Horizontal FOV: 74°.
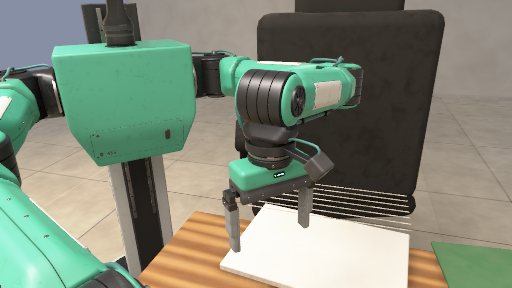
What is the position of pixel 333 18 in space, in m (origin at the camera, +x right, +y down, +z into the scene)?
(0.229, -0.371, 1.011)

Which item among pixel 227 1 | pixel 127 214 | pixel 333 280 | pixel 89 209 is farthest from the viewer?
pixel 227 1

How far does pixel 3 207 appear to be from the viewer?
336 millimetres

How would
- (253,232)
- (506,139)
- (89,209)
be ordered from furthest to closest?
(506,139) → (89,209) → (253,232)

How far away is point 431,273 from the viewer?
0.657 m

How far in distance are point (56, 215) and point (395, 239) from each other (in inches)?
86.67

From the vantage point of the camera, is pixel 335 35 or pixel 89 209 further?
pixel 89 209

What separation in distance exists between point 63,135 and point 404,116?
11.645 feet

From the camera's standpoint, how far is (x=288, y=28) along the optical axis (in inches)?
39.68

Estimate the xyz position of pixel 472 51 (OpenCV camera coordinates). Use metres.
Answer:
(2.791, -1.193, 4.408)

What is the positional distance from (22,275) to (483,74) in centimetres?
534.7

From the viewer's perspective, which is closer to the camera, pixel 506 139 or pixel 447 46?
pixel 506 139

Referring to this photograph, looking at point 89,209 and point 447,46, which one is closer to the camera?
point 89,209

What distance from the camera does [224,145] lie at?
3.270m

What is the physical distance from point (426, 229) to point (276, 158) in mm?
1904

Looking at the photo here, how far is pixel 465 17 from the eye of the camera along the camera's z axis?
4.297 meters

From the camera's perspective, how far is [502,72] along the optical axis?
439.2 centimetres

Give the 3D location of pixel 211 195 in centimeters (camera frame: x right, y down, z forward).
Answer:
(-31.5, 36.4, 241.7)

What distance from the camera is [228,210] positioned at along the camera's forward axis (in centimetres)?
46.4

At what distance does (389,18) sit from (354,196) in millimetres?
607

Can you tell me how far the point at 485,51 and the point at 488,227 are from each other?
3280mm

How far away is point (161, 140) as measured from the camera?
944 millimetres

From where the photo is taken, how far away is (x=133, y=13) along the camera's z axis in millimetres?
990
